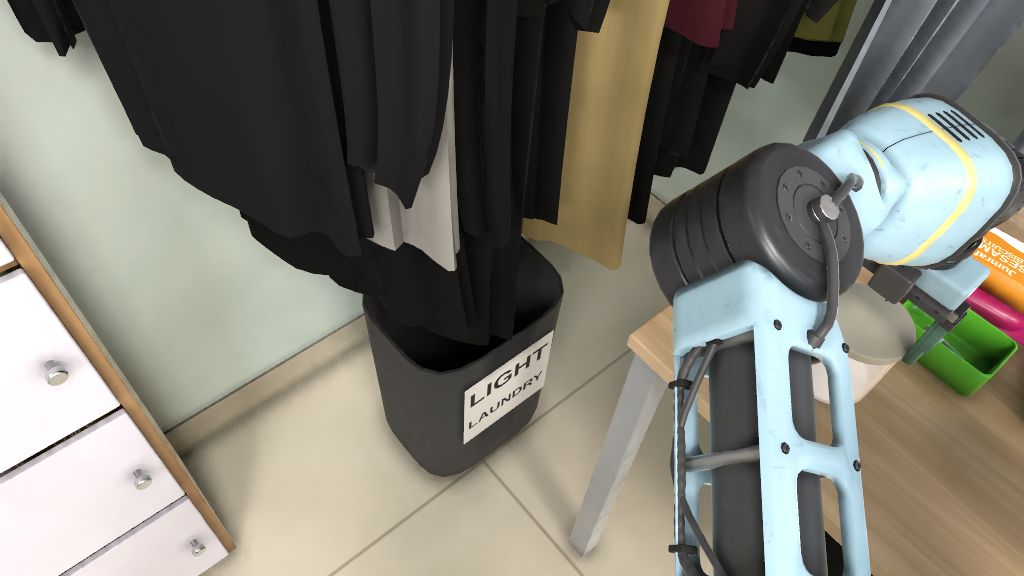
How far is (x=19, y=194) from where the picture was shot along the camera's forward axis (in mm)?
972

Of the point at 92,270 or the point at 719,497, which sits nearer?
the point at 719,497

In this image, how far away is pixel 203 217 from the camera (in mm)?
1199

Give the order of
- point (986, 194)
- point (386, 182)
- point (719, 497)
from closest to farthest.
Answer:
point (719, 497)
point (986, 194)
point (386, 182)

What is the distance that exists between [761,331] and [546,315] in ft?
2.955

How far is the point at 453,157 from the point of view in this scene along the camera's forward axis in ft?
2.361

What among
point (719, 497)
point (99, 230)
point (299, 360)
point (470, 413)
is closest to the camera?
point (719, 497)

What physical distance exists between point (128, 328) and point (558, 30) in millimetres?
883

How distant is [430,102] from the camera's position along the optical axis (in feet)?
1.901

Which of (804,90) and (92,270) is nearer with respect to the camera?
(92,270)

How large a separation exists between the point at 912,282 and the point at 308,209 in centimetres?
58.9

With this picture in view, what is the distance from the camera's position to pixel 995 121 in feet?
3.977

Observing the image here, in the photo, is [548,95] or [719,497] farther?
[548,95]

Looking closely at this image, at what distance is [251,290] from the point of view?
1387mm

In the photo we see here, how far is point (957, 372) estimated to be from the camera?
87.3 centimetres

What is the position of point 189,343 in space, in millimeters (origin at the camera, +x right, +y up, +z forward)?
(-578, -99, 1369)

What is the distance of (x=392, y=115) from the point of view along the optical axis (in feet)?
1.998

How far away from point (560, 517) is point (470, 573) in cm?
21.0

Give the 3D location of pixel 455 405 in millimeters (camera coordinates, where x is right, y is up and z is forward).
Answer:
(-97, -201, 1307)

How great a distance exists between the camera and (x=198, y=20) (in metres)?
0.628

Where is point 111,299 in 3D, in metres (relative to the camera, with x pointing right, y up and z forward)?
(-0.620, -0.018, 1.184)

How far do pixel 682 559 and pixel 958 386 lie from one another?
0.644 m

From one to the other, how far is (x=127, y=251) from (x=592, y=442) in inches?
38.40
